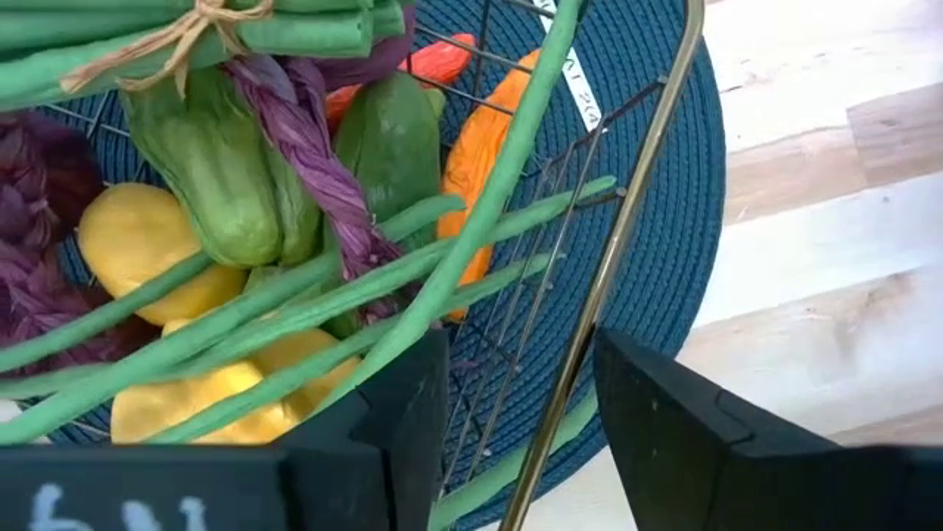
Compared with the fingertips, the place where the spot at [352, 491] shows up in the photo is lower.
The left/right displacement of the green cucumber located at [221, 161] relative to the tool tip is 3.4in to the left.
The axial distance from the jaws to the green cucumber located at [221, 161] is 1.9in.
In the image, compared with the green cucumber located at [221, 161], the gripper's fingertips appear lower.
